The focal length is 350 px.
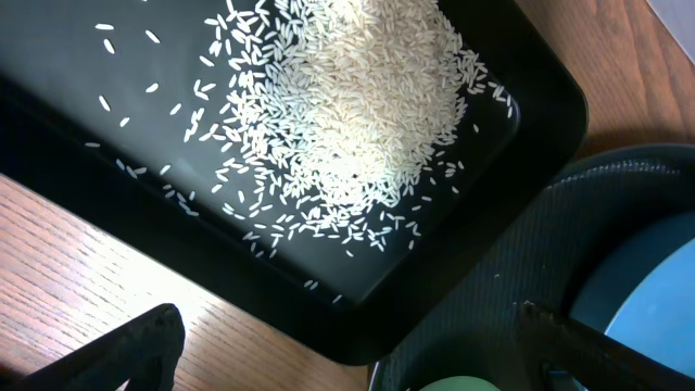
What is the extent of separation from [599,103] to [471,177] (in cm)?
9.8

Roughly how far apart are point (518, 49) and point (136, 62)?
0.184 metres

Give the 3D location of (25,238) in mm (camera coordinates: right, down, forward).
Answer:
(-167, 22, 179)

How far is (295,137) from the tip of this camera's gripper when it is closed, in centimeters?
11.6

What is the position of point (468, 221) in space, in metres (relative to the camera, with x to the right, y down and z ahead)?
(0.070, 0.015, 0.210)

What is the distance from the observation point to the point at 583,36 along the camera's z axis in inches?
8.16

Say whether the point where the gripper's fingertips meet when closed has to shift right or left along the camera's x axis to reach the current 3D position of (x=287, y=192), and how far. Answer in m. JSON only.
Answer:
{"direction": "left", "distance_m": 0.034}

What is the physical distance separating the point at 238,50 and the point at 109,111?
68 millimetres

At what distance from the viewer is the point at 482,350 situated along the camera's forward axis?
0.859 feet

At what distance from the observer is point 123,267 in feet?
0.637

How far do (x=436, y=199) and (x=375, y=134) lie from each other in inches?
2.24

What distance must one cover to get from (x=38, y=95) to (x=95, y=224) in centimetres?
6.9

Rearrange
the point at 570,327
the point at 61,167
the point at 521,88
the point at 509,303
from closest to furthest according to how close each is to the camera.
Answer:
the point at 570,327, the point at 61,167, the point at 521,88, the point at 509,303

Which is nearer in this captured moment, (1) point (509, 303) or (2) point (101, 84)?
(2) point (101, 84)

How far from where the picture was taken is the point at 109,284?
19.5 cm

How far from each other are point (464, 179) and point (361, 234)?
71 mm

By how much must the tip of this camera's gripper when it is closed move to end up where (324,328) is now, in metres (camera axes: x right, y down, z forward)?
(-0.015, 0.044, 0.111)

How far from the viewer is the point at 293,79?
17.9cm

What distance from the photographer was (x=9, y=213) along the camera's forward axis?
17.4 centimetres

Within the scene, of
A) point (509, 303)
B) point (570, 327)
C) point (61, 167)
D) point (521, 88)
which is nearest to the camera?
point (570, 327)

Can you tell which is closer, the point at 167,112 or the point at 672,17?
the point at 167,112

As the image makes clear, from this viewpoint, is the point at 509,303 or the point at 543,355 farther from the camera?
the point at 509,303

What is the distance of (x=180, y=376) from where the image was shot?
0.223 metres

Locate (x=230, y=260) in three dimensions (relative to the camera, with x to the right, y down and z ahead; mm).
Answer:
(-65, 35, 192)

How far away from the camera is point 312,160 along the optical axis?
0.633 feet

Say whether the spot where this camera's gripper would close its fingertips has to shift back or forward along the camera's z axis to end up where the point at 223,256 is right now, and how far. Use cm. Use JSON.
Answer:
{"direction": "forward", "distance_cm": 9.4}

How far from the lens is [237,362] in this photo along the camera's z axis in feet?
0.748
